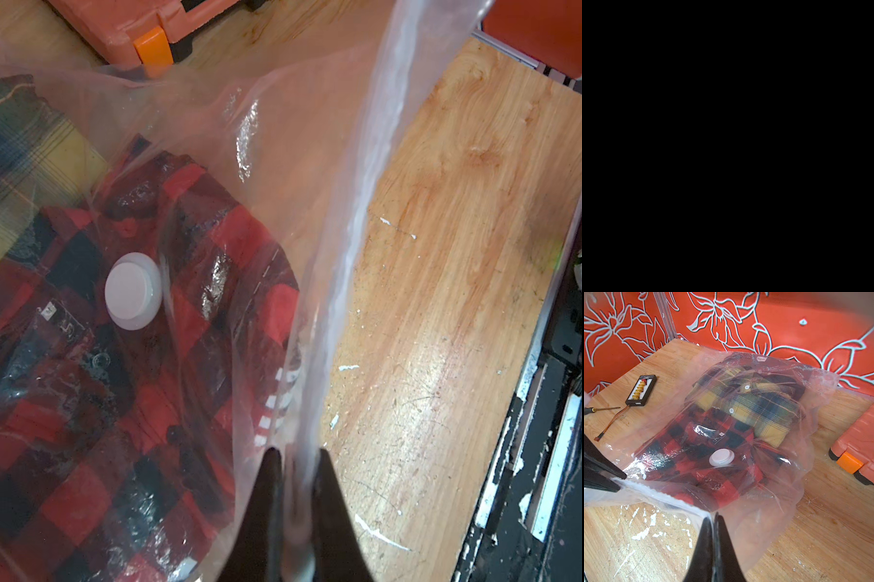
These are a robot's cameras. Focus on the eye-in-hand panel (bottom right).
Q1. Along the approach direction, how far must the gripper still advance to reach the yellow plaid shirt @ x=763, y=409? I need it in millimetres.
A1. Something like 312 millimetres.

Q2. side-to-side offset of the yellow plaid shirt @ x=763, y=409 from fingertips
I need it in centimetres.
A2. About 11.4 centimetres right, I think.

